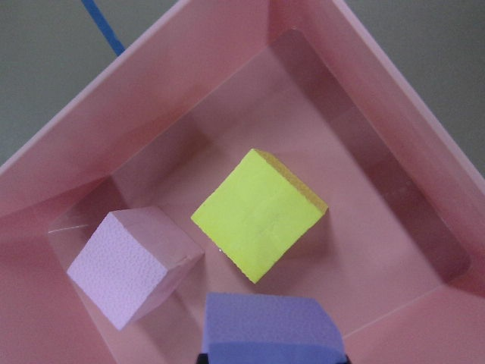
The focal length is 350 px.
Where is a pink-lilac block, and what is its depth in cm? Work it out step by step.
Position in the image: (132, 265)
Opposite edges: (94, 304), (169, 220)
Size in pixels = sqrt((169 - 94)**2 + (304 - 220)**2) = 113 px
True size ~ 8.4 cm
Distance = focal length * true size / size in pixels = 350 * 8.4 / 113 = 26.0 cm
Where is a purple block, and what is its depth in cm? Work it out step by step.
Position in the image: (273, 327)
Opposite edges: (204, 328), (336, 328)
Size in pixels = 336 - 204 = 132 px
True size ~ 4.5 cm
Distance = focal length * true size / size in pixels = 350 * 4.5 / 132 = 11.9 cm
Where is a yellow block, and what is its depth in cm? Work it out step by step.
Position in the image: (258, 213)
Opposite edges: (225, 179), (292, 246)
Size in pixels = sqrt((292 - 225)**2 + (246 - 179)**2) = 95 px
True size ~ 5.9 cm
Distance = focal length * true size / size in pixels = 350 * 5.9 / 95 = 21.7 cm
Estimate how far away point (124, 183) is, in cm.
31.7
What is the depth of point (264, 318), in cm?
11.7
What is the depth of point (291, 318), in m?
0.120
